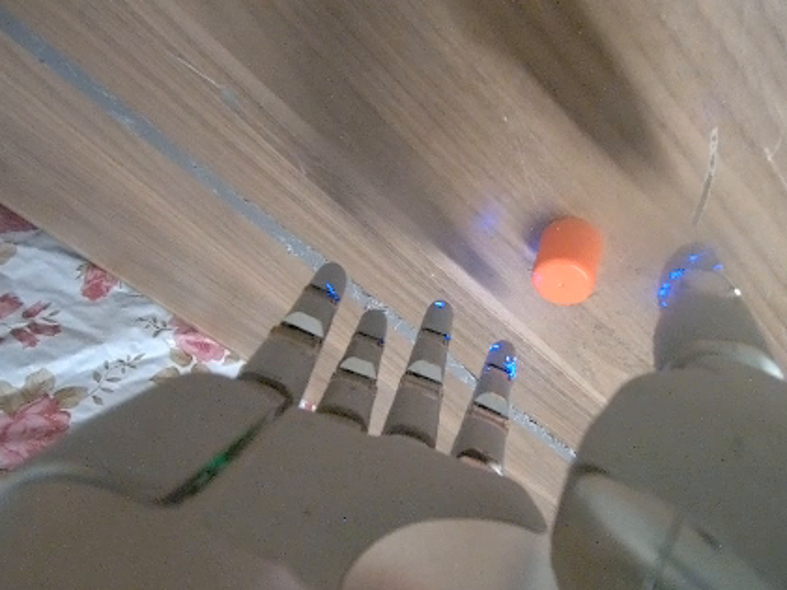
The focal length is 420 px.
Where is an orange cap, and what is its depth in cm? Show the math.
Pixel: (572, 241)
Edges: (539, 253), (597, 268)
Size in pixels = √((597 - 539)² + (268 - 253)²) = 60 px
Actual size ≈ 2.4 cm
Distance from the camera = focal length × actual size / size in pixels = 420 × 2.4 / 60 = 16.8 cm
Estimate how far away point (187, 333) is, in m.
0.452
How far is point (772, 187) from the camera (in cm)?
14.4
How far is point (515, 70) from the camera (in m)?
0.145
